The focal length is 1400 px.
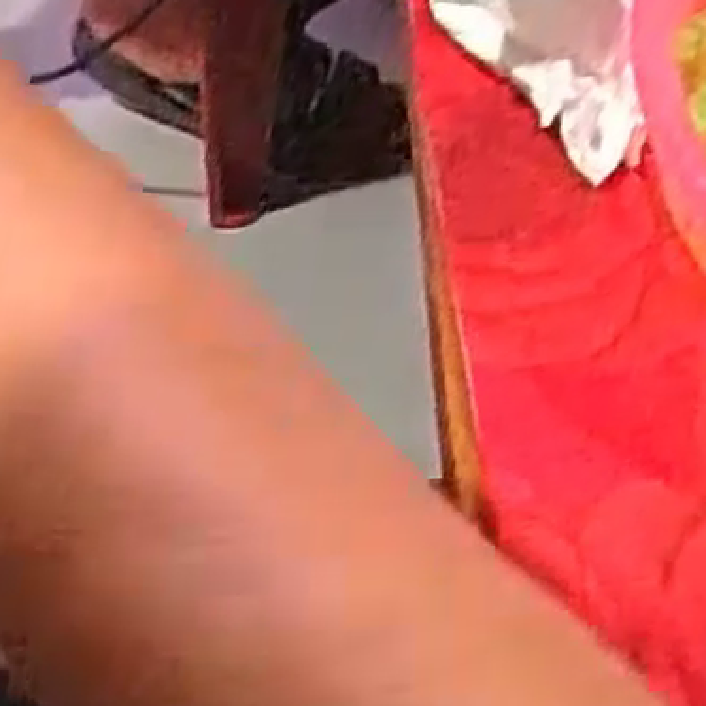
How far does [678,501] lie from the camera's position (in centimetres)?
32.9

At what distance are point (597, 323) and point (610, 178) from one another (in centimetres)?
4.2

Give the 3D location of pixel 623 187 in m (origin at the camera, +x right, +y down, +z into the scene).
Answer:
(0.069, -0.042, 0.364)

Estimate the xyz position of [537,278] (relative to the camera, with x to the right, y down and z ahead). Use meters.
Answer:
(0.045, -0.018, 0.349)

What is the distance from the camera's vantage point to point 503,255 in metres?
0.351

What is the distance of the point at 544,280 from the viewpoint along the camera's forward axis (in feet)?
1.147

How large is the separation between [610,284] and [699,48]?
6.7 cm

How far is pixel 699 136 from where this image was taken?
0.352 m

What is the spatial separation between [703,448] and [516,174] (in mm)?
83

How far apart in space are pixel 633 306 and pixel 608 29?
69mm

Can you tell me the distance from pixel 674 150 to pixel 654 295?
0.040 meters

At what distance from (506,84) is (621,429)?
0.096 m

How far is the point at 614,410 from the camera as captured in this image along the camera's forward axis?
1.104 ft

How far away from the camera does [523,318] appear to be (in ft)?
1.129

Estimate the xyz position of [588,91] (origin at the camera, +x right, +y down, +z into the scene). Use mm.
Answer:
(59, -66, 360)

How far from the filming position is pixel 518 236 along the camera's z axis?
1.158ft

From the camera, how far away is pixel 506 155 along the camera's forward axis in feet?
1.190

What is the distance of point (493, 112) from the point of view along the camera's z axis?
0.366m
